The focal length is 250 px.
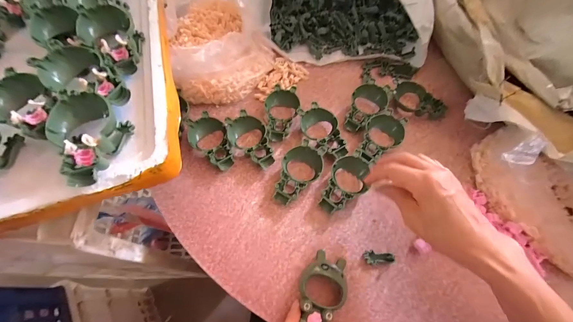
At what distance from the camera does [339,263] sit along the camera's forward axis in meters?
0.33

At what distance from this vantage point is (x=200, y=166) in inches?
15.56

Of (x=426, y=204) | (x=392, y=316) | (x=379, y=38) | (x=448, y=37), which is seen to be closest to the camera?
(x=426, y=204)

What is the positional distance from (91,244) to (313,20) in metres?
0.53

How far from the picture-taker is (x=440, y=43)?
49.5 centimetres

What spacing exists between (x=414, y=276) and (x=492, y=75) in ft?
1.00

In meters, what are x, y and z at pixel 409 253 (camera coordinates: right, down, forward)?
(0.166, 0.126, 0.341)

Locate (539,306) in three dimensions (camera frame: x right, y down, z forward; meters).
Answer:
(0.211, 0.121, 0.210)

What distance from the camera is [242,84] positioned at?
440mm

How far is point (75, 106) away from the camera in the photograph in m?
0.25

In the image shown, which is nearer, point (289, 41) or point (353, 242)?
point (353, 242)

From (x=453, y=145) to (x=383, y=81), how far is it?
0.17 metres

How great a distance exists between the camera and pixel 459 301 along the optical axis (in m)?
0.32

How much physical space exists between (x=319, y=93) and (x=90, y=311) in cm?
81.0

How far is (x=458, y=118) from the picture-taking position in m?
0.45

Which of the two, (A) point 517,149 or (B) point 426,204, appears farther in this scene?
(A) point 517,149

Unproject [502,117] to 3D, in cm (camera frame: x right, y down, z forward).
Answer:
(30.8, -6.2, 35.9)

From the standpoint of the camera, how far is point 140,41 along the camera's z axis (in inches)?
13.08

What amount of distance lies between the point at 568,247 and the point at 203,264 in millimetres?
465

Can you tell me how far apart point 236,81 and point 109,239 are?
295mm

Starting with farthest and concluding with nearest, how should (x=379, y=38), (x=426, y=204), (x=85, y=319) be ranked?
(x=85, y=319) > (x=379, y=38) > (x=426, y=204)

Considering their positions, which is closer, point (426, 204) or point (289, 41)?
point (426, 204)

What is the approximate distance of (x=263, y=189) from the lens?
37.9 cm
